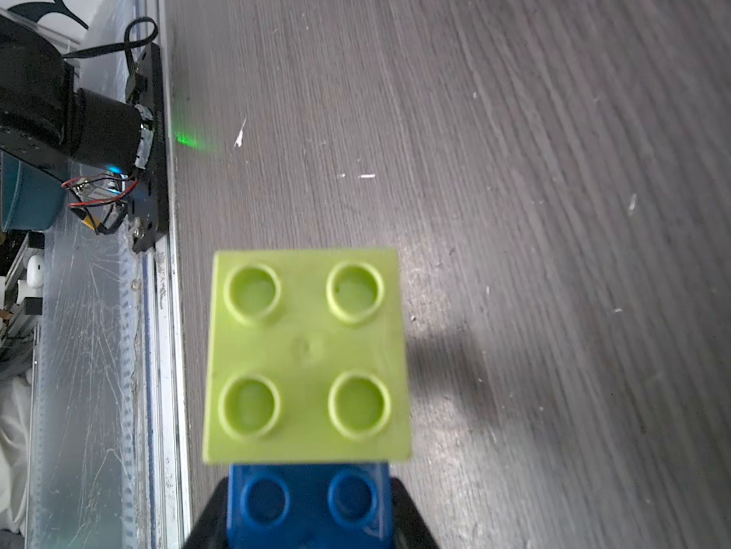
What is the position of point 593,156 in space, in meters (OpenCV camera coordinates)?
(0.073, -0.036, 0.137)

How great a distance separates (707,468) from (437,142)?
0.130 m

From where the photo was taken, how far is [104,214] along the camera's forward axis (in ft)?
1.241

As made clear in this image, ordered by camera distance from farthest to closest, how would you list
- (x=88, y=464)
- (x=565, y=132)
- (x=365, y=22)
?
(x=88, y=464) > (x=365, y=22) > (x=565, y=132)

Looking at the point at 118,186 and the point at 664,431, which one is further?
the point at 118,186

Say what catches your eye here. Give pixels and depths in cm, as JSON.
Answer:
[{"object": "yellow-green square", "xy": [307, 354], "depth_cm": 6.9}, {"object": "blue brick", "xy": [307, 539], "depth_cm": 6.7}]

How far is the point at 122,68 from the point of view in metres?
0.418

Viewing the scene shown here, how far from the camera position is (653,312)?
124 millimetres

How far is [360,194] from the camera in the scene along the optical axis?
197mm

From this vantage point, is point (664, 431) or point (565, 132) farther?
point (565, 132)

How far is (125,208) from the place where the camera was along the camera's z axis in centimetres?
37.3

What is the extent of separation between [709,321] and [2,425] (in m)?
0.954

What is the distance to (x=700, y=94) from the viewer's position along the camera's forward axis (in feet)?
0.399

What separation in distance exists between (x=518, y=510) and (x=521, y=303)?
6.6 centimetres

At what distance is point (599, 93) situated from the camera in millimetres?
137

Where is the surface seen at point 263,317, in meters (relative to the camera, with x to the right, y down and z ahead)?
(-0.019, 0.007, 0.068)

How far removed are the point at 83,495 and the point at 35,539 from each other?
0.762ft

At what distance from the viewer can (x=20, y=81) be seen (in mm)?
261
